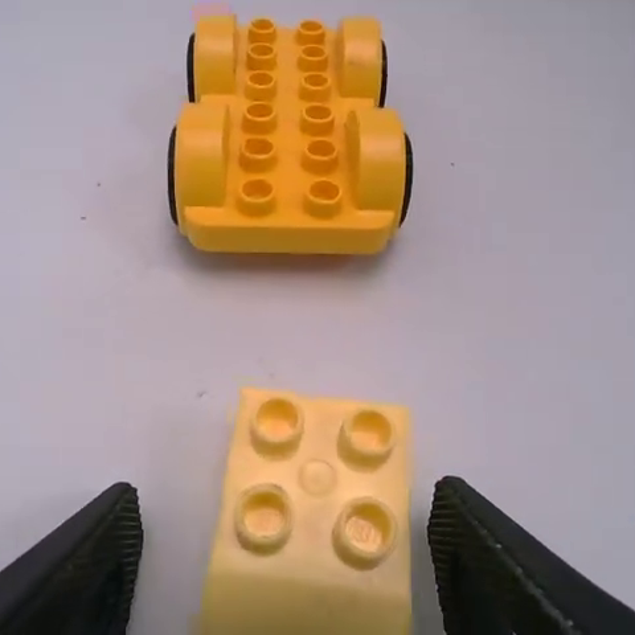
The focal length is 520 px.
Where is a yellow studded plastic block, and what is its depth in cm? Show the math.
Position in the image: (310, 549)
Endpoints: (221, 511), (408, 511)
Apparent size = 408 - 221 = 187 px
Real size: about 3.1 cm
Depth = focal length * real size / apparent size = 520 * 3.1 / 187 = 8.6 cm
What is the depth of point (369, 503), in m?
0.08
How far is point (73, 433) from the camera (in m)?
0.11
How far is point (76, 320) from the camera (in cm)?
12.9
